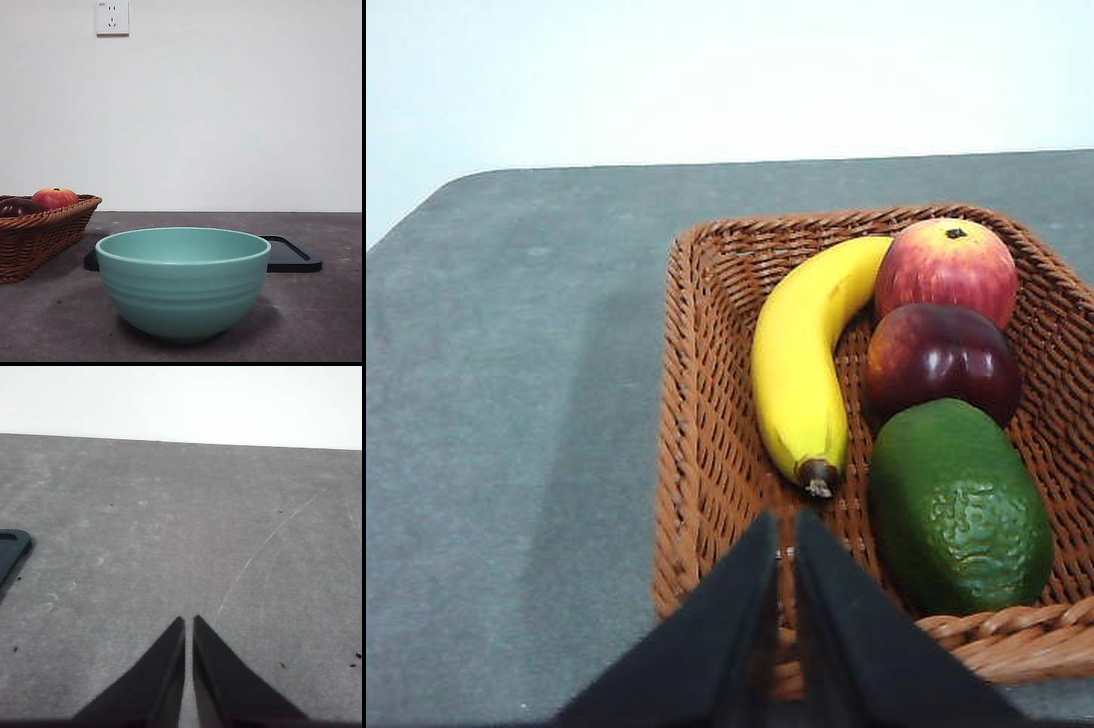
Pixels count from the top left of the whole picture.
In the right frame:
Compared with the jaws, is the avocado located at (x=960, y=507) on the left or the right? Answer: Right
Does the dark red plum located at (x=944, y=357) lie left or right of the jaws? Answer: Right
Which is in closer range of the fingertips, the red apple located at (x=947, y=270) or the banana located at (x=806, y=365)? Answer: The banana
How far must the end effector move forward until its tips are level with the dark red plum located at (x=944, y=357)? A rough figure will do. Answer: 153 mm
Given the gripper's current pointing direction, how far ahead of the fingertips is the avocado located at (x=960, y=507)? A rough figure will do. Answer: 76 mm
